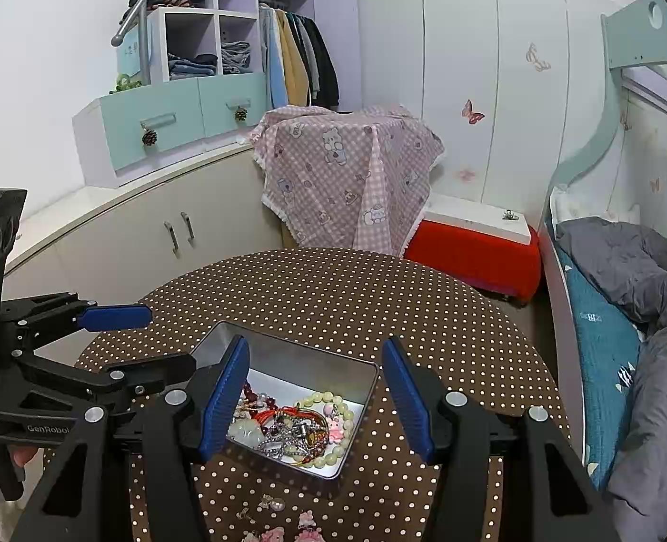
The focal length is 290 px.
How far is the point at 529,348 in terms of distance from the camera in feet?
0.921

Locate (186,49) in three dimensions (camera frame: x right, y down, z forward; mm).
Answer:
(-568, -889, 811)

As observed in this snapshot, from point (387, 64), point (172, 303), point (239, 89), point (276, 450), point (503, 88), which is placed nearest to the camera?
point (276, 450)

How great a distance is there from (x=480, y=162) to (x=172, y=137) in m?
1.436

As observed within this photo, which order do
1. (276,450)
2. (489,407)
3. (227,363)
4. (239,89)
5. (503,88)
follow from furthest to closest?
(503,88) > (239,89) > (489,407) > (276,450) > (227,363)

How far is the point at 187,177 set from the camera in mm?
797

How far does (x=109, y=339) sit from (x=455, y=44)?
1712mm

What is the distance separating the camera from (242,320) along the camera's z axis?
335mm

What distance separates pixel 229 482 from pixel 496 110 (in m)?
1.661

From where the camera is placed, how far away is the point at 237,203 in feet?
3.348

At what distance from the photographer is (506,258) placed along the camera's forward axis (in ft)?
3.974

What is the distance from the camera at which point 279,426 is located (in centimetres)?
22.0

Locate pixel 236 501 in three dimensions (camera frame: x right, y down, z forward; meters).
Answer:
(-0.070, 0.178, 0.165)

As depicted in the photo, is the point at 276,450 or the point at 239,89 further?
the point at 239,89

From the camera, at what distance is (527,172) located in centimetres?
124.3

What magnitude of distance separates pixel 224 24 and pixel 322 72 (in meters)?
0.561

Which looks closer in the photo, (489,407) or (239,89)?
(489,407)

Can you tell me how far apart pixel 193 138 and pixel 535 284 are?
1603 millimetres

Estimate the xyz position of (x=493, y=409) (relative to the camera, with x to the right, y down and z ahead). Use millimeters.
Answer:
(154, 130, 227)

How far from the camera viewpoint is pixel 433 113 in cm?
133.3

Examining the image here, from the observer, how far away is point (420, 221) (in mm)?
1363

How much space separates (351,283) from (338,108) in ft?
4.558

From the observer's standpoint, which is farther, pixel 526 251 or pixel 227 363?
pixel 526 251
